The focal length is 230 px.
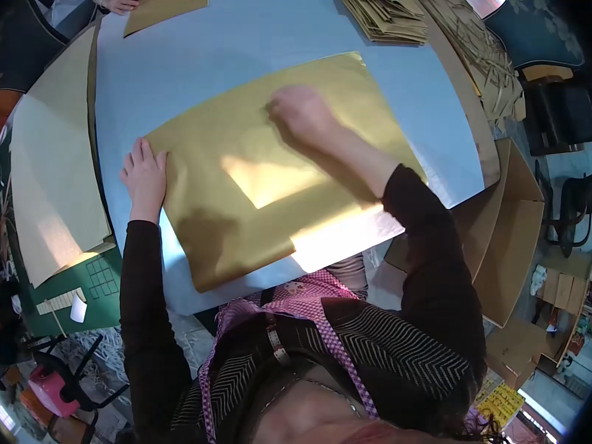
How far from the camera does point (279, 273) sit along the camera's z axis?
42.1cm

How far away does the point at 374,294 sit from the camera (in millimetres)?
1052

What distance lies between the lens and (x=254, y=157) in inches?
15.41

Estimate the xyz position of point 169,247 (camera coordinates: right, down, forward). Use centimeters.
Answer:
(-24.2, 4.9, 38.9)

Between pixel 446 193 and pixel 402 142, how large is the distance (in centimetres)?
17.9

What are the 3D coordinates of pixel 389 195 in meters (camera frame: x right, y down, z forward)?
(0.141, -0.040, 0.321)

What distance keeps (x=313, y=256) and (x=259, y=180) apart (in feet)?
0.557

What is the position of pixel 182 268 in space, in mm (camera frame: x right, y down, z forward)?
(-220, 91, 395)

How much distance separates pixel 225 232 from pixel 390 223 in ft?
1.059

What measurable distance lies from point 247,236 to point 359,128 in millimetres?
289

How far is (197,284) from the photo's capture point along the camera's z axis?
14.66 inches

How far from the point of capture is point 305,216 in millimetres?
407

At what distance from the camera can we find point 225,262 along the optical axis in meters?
0.379

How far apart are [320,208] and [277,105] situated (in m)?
0.194

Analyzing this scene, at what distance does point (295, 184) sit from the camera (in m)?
0.405

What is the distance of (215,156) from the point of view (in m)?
0.382

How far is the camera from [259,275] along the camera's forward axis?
0.415 metres

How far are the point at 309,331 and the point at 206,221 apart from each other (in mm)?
262
